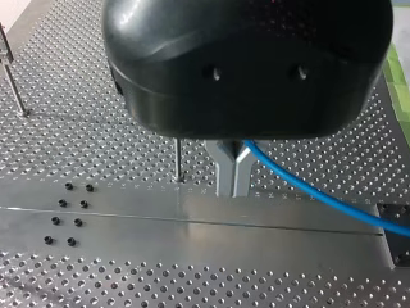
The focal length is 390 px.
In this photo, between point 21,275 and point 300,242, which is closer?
point 21,275

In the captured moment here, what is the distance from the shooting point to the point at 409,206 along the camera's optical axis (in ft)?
1.858

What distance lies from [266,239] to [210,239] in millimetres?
74

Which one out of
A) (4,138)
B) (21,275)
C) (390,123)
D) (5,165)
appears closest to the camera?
(21,275)

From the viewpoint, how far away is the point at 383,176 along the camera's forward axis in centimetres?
60.6

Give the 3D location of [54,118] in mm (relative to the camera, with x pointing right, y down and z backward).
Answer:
(-260, -61, -675)

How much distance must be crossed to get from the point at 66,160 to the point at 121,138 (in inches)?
3.73

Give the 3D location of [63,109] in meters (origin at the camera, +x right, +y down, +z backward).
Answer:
(-0.250, -0.078, -0.692)

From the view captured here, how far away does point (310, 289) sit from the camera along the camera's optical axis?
18.66 inches

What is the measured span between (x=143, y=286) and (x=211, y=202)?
0.510 ft

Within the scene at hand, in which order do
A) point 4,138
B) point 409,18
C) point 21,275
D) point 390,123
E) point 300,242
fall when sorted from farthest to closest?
1. point 409,18
2. point 390,123
3. point 4,138
4. point 300,242
5. point 21,275

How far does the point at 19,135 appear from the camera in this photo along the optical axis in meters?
0.644

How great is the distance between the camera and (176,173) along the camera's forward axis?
0.586 m

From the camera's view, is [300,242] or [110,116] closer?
[300,242]

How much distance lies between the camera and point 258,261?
0.501m

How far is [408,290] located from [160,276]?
30.6 cm

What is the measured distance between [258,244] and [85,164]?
0.291m

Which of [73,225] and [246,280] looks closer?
[246,280]

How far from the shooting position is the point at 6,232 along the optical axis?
51.7cm

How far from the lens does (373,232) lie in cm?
53.4

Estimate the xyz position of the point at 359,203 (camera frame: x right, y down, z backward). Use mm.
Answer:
(225, 72, -569)

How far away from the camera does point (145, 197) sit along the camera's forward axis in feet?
1.859

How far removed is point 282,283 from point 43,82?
564 millimetres
